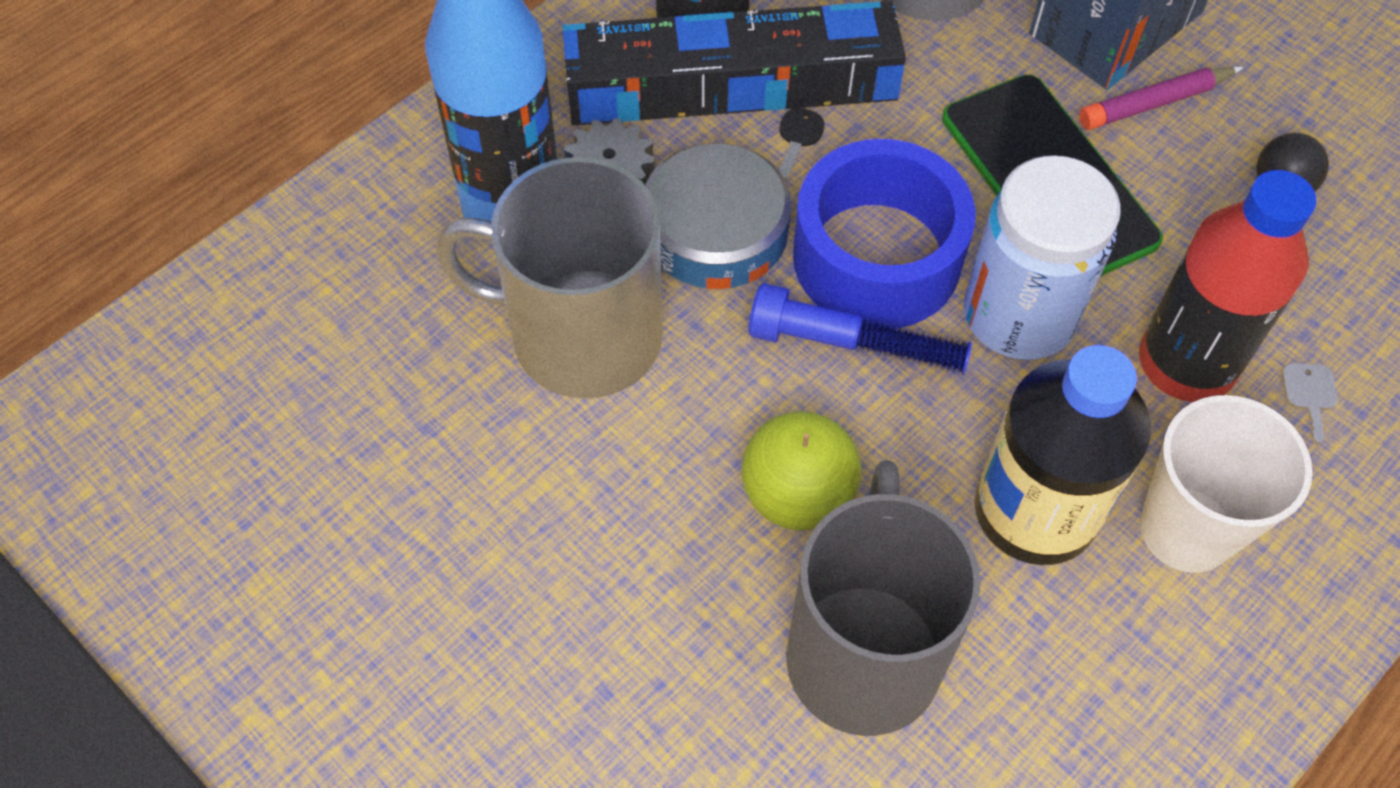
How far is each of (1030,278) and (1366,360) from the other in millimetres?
222

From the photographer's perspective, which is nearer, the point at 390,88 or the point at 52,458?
the point at 52,458

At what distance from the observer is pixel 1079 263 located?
746 millimetres

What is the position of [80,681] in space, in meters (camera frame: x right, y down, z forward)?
(-0.303, 0.140, 0.719)

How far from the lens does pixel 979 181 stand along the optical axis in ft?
2.909

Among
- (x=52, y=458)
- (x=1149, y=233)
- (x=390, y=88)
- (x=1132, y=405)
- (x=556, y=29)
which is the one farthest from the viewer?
(x=390, y=88)

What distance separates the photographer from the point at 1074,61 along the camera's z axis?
927 millimetres

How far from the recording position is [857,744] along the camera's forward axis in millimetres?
719

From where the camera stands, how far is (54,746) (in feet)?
2.308

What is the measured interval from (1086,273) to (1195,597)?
6.93 inches

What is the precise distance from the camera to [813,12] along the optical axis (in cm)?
89.8

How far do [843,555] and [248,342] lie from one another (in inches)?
14.18

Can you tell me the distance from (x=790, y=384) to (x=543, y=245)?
0.157 m

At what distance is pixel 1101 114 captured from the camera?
89.6cm

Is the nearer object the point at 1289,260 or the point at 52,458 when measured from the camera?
the point at 1289,260

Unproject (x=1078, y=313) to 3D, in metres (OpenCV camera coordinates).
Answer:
(0.203, -0.043, 0.792)

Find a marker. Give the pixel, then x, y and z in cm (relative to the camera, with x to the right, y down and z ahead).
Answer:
(1153, 96), at (27.8, -18.2, 90.3)

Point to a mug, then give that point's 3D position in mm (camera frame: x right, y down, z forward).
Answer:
[573, 249], at (-71, -81, 828)

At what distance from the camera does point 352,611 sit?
75.1cm
